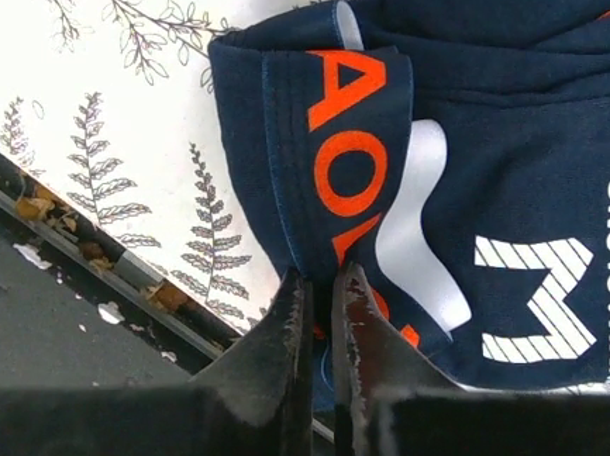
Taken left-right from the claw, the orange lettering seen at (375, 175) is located 1 centimeter right.
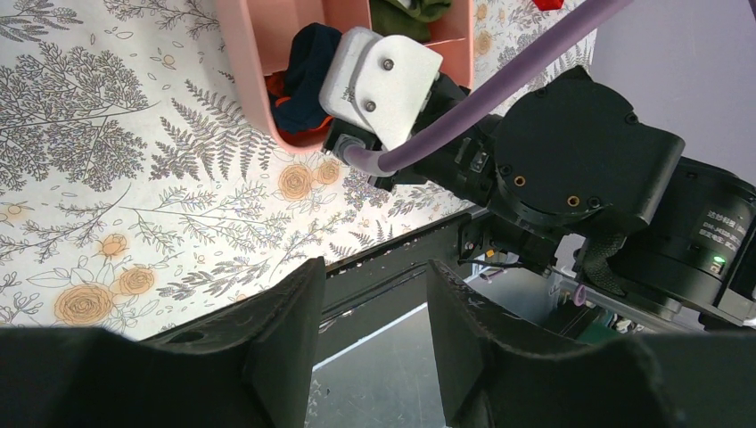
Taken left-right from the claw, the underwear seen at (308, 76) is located 5 centimeters left.
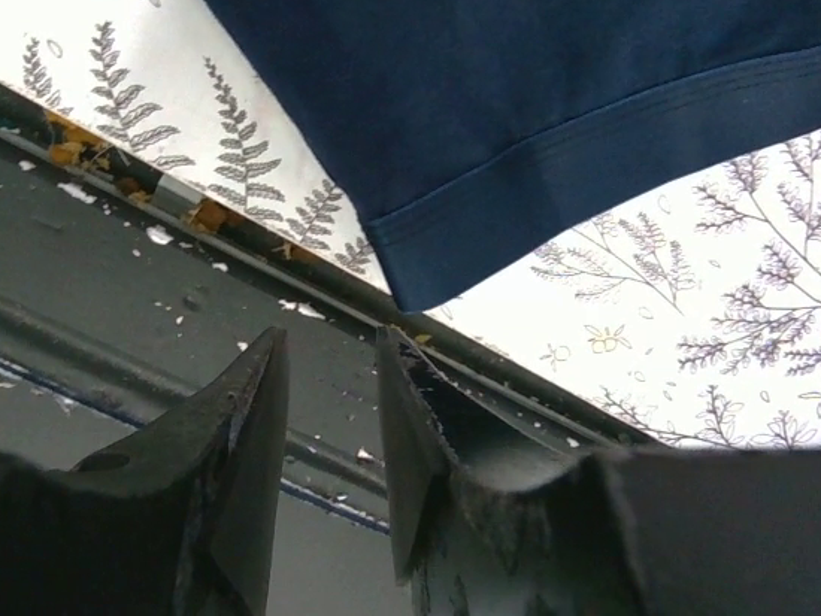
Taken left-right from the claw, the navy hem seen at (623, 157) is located 9 centimeters right.
